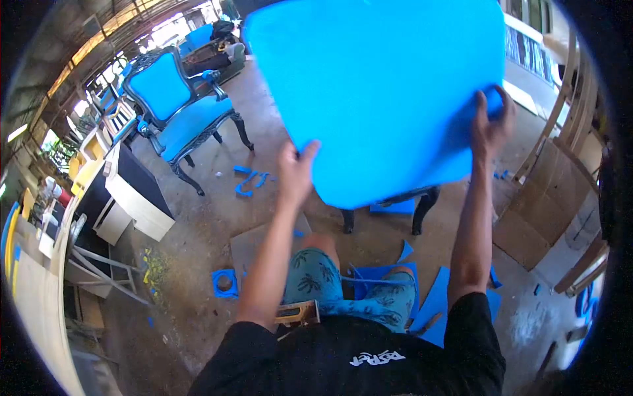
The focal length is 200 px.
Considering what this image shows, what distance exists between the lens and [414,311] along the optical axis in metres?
0.64

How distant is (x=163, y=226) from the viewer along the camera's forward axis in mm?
1233

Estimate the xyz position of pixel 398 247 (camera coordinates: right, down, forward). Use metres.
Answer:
(0.428, 0.249, 0.863)

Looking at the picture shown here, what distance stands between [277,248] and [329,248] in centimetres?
36.6

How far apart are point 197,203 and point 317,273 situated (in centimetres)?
120.3

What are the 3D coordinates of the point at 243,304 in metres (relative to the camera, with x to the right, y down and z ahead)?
(-0.116, 0.200, 0.318)

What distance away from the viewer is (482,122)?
22.8 centimetres

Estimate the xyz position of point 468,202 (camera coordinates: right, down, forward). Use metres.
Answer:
(0.297, 0.015, 0.287)

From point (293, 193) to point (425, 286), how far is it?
2.635ft

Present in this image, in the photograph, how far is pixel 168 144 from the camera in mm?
1047

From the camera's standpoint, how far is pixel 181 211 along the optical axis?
1386 mm

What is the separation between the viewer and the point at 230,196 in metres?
1.36

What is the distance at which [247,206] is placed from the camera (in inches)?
50.12

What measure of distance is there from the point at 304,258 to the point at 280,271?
0.26m

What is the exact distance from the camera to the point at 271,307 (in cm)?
32.3

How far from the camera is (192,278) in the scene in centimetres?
102.6
